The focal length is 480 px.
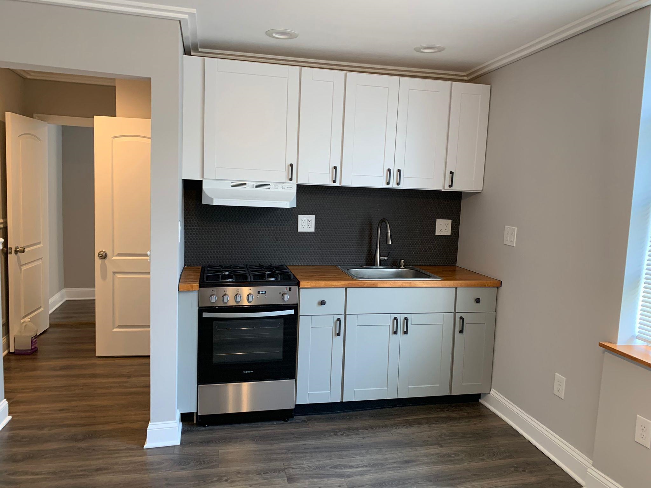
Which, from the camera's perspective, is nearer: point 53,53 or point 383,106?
point 53,53

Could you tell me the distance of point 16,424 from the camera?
290cm

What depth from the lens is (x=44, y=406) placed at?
10.4 ft

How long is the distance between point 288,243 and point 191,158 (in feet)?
3.26

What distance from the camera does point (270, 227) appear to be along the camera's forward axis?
3.62 metres

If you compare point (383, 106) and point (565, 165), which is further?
point (383, 106)

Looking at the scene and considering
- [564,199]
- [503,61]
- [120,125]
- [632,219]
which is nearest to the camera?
[632,219]

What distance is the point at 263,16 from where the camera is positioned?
2631 mm

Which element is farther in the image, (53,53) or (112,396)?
(112,396)

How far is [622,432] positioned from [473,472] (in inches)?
30.7

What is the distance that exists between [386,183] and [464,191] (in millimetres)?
652

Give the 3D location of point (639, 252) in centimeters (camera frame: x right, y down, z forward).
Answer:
(156, 4, 237)

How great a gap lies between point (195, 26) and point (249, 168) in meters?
0.90

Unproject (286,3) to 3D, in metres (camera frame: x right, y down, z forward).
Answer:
(-0.20, -1.23, 2.44)

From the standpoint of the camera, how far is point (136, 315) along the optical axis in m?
4.15

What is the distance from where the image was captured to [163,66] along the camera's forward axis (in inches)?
104

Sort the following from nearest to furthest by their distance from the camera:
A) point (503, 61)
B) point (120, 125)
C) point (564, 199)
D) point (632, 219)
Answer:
1. point (632, 219)
2. point (564, 199)
3. point (503, 61)
4. point (120, 125)

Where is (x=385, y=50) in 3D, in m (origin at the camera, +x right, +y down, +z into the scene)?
(0.40, -1.29, 3.18)

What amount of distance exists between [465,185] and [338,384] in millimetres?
1716

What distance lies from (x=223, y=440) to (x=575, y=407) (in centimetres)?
203

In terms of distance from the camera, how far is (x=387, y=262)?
3850 mm

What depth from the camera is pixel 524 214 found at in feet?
10.2

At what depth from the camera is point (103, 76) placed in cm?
263
